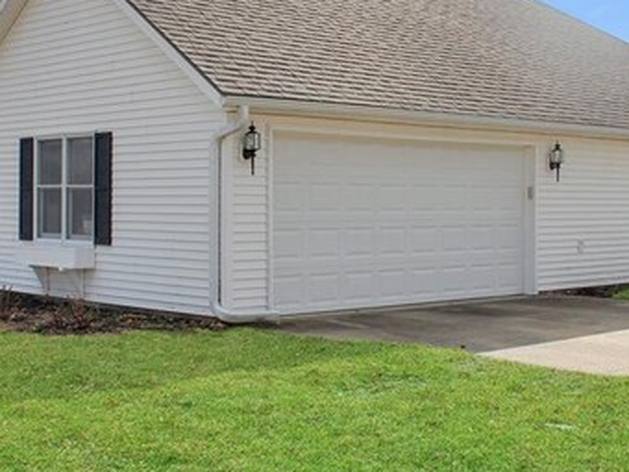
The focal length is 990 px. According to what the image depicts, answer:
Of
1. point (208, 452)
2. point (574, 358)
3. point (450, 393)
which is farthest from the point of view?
point (574, 358)

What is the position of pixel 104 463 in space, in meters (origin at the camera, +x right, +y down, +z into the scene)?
(-1.13, 1.22, 5.36)

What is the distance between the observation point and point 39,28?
14.0 meters

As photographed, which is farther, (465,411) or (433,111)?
(433,111)

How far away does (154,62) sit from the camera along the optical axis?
12.0 metres

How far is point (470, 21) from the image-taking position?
1765 cm

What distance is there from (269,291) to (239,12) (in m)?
4.10

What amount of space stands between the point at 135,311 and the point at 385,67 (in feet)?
15.4

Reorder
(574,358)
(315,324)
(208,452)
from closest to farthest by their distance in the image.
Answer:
(208,452) → (574,358) → (315,324)

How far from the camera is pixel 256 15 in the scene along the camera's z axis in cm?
1336

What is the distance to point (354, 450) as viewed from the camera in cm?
562

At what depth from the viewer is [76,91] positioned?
524 inches

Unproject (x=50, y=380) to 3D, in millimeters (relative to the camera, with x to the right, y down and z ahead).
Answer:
(-2036, 1114, 7695)

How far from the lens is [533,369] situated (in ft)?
26.8

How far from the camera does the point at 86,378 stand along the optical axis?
7767 millimetres

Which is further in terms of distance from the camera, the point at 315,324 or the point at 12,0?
the point at 12,0

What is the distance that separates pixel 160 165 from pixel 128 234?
109 centimetres

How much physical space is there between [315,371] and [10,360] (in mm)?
2754

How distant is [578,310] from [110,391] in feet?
24.1

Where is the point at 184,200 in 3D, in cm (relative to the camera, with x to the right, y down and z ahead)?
(-152, -41, 1159)

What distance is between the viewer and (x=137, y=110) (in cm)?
1225

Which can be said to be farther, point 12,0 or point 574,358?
point 12,0

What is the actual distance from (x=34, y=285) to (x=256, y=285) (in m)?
4.46
